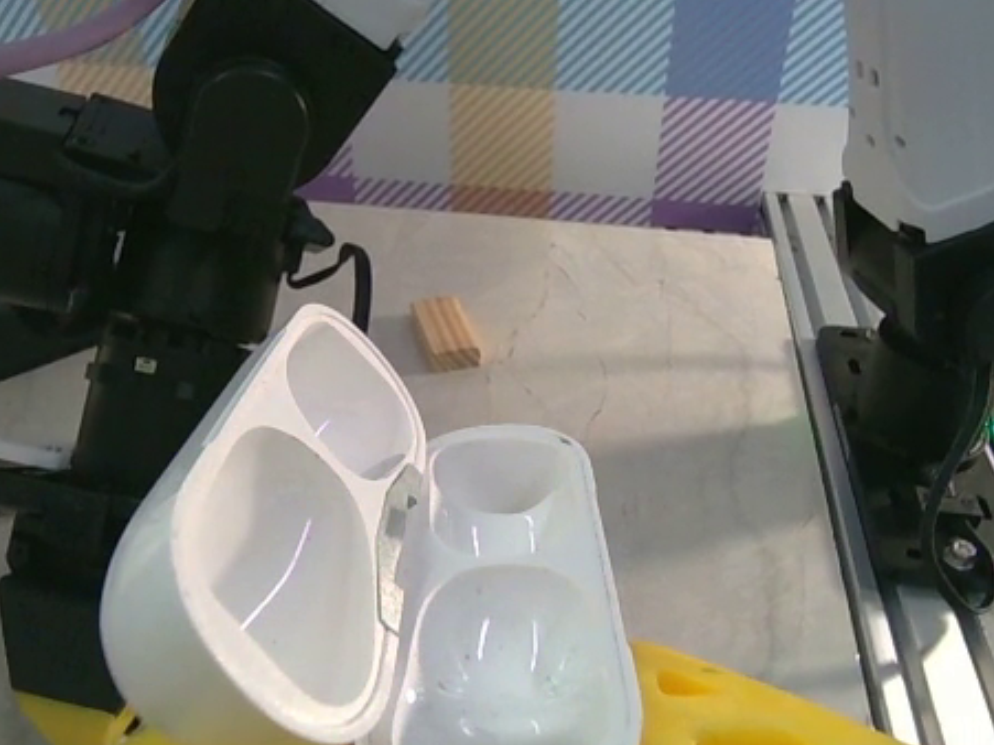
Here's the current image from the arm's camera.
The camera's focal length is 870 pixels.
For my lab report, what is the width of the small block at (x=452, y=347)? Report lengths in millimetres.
~32 millimetres

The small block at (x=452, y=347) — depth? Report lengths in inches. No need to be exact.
~20 inches

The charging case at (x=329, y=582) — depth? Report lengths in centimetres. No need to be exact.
~7 centimetres

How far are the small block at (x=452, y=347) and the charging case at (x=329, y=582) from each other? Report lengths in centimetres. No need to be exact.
~44 centimetres

